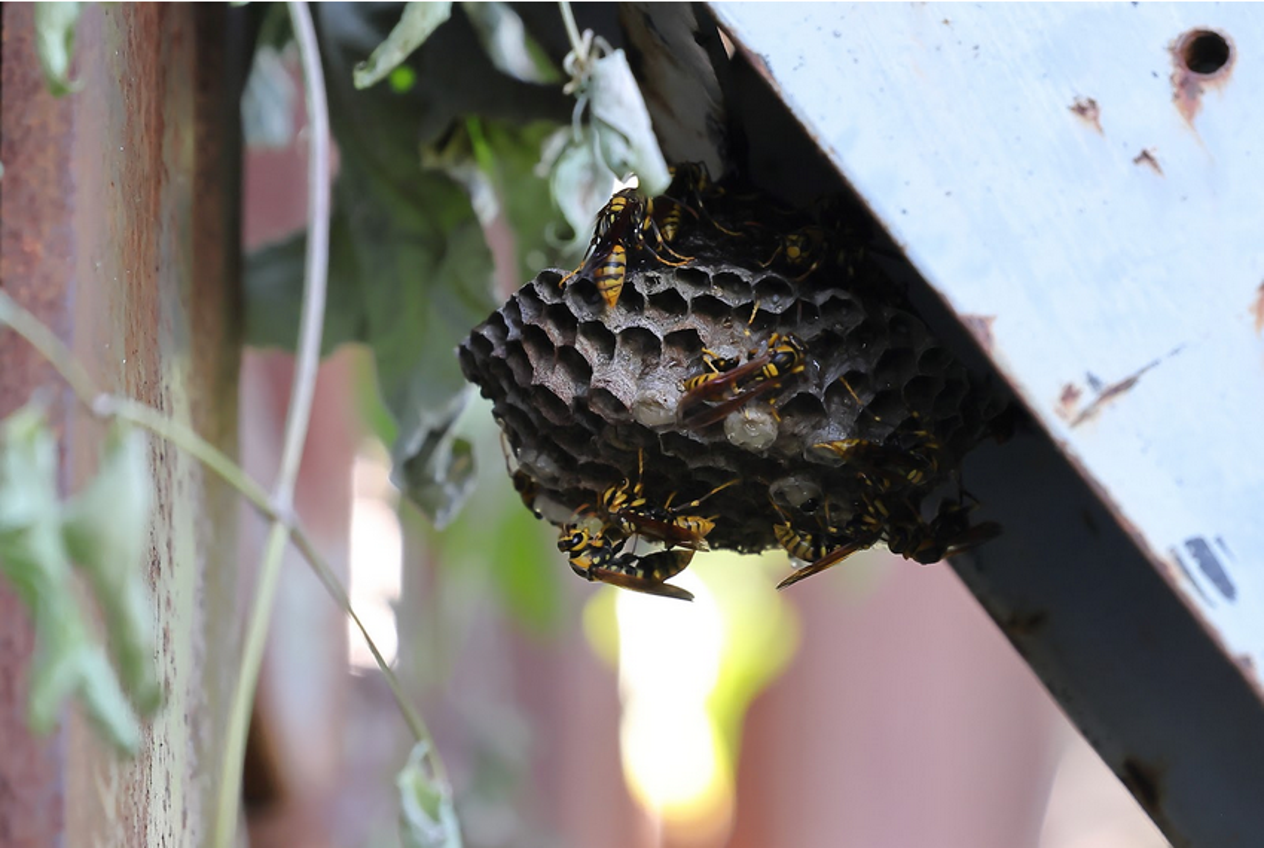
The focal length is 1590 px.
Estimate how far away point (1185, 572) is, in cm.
17.5
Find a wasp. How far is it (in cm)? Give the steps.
Location: (653, 516)
Edges: (598, 500), (714, 528)
Span in the image = √((714 - 598)² + (528 - 500)²) = 119 px
True span ≈ 1.7 cm
Distance = focal length × true span / span in the image = 1590 × 1.7 / 119 = 22.7 cm
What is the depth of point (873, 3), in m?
0.192
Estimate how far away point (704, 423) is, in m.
0.206
